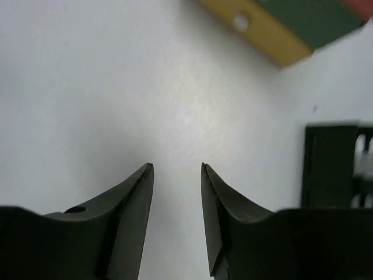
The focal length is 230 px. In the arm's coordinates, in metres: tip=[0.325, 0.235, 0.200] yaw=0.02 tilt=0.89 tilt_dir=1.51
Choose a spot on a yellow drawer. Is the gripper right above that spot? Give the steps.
Yellow drawer: at (262, 29)
Where the gripper would land: (170, 153)
Gap right in the picture ≈ 0.111 m
Gap up in the picture ≈ 0.157 m
Picture right, in the arm's axes = (cos(yaw), sin(yaw)) = (cos(0.02), sin(0.02)) = (1.000, 0.020)
Picture up, in the arm's axes = (-sin(yaw), cos(yaw)) = (-0.020, 1.000)
Move = gap right × picture right + gap up × picture up = 0.111 × (1.000, 0.020) + 0.157 × (-0.020, 1.000) = (0.108, 0.159) m
Target = tip + move = (0.325, 0.235) + (0.108, 0.159) = (0.433, 0.394) m
Length of the move = √(0.108² + 0.159²) = 0.192 m
Lined up (within 0.02 m)? 0.192 ≥ 0.02, so no
